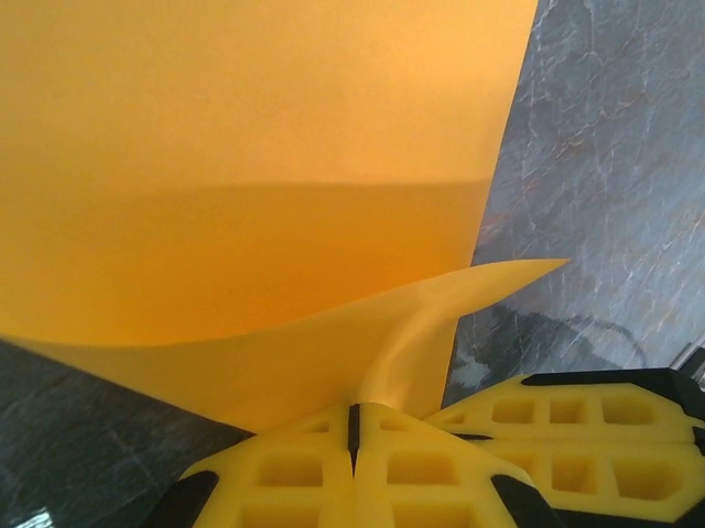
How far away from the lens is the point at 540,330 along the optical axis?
0.147 m

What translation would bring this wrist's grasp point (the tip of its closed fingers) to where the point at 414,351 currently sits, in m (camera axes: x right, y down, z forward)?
(0.014, -0.015, 0.006)

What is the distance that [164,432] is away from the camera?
2.62 inches

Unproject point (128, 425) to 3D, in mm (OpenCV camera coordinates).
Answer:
(-32, 23, 62)

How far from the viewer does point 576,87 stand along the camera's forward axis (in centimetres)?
10.7

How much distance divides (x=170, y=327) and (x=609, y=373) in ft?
0.349

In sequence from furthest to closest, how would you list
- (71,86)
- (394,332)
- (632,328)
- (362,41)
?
(632,328)
(394,332)
(362,41)
(71,86)

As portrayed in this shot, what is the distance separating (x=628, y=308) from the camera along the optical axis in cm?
20.7

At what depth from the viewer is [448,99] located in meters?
0.080

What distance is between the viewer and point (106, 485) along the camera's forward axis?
0.208ft

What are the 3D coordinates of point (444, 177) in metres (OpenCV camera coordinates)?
(0.019, -0.017, 0.086)

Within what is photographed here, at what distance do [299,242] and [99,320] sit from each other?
1.18 inches

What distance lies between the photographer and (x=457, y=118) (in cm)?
8.3

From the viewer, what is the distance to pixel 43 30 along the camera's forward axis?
0.042 m

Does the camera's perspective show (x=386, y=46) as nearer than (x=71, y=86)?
No

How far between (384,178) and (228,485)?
0.178ft

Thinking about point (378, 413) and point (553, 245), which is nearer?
point (378, 413)

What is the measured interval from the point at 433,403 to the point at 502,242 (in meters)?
0.046

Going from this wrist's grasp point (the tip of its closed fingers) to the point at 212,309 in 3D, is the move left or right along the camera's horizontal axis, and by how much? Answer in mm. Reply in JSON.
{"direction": "left", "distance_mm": 21}

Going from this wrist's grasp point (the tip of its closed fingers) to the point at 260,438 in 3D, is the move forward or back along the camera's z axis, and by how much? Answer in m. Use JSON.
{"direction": "back", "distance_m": 0.020}

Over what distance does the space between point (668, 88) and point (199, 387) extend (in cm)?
17.1

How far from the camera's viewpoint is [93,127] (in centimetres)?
4.7

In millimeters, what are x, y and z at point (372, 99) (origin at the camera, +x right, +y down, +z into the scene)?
(4, -27, 69)

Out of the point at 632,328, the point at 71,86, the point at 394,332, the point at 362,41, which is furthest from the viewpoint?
the point at 632,328

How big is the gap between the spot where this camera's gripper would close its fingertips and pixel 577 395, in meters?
0.057

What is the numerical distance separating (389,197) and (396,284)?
1.9 centimetres
